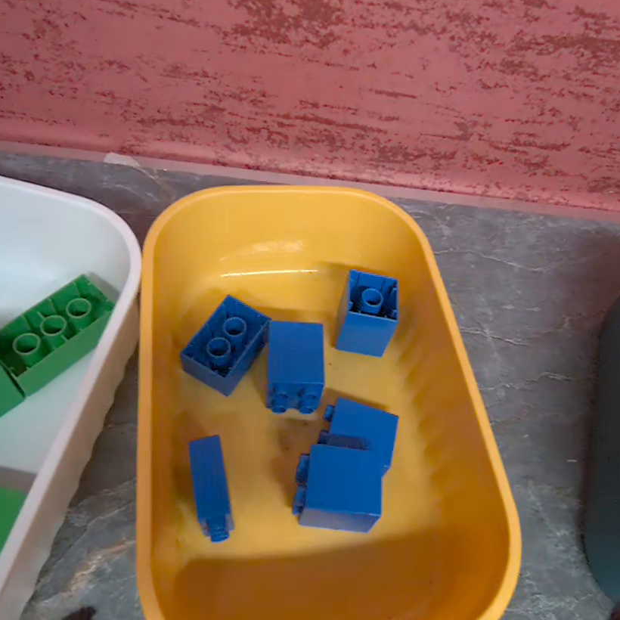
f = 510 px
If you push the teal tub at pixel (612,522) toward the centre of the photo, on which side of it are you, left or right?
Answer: right
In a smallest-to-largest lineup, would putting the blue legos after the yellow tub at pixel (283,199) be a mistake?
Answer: yes
